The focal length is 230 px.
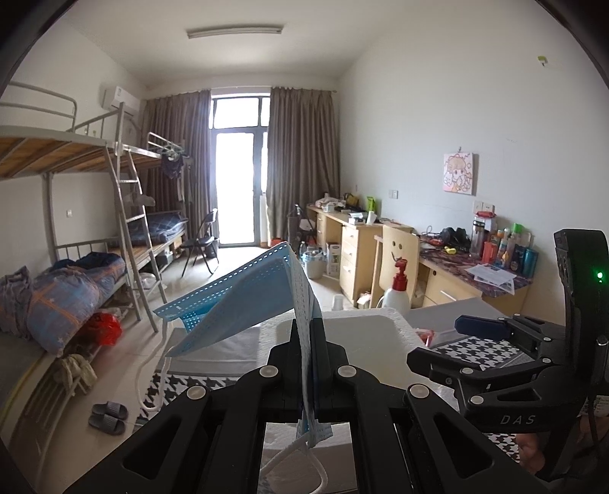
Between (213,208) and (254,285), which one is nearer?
(254,285)

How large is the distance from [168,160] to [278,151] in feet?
5.811

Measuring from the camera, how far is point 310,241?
10.672 ft

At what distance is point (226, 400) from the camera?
6.8 cm

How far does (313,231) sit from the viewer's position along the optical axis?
126.54 inches

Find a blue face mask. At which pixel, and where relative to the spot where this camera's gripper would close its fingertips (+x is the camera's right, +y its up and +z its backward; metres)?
[247,300], offset (-0.032, 0.016, 0.006)

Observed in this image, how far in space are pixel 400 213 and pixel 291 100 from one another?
2677 mm

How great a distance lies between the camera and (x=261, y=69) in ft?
9.170

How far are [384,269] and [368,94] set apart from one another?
241.8 cm

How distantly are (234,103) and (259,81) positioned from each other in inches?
22.24

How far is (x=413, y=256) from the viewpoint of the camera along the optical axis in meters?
1.126

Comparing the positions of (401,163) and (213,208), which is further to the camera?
(213,208)

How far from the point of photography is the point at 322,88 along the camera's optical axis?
3.183 metres

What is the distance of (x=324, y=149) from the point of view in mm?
3525

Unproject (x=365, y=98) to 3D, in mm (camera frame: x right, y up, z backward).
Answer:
(785, 2189, -2445)

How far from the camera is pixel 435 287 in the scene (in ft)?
3.342

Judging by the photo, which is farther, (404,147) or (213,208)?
(213,208)

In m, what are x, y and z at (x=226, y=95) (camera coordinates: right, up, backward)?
(-1.320, 2.813, -2.979)
